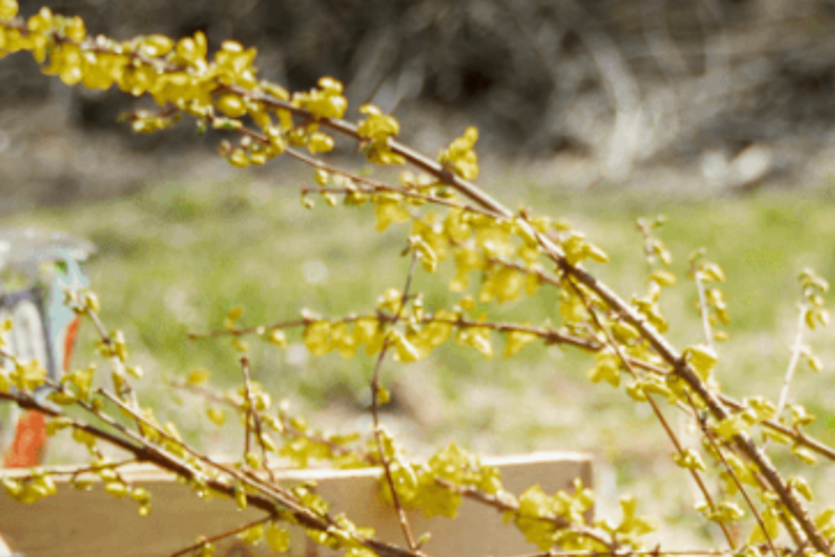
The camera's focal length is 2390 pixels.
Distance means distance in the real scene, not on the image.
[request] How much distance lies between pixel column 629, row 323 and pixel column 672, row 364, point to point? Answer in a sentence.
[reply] The estimated distance from pixel column 672, row 364 to pixel column 629, row 323 is 0.1 ft.
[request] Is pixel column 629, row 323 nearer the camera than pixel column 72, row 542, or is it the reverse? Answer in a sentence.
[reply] The nearer to the camera, of pixel column 629, row 323 and pixel column 72, row 542, is pixel column 629, row 323.
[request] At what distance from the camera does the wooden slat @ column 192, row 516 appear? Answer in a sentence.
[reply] The wooden slat @ column 192, row 516 lies at roughly 4.6 ft from the camera.
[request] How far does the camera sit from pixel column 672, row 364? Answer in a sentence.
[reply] The image puts pixel column 672, row 364 at a depth of 3.8 ft.
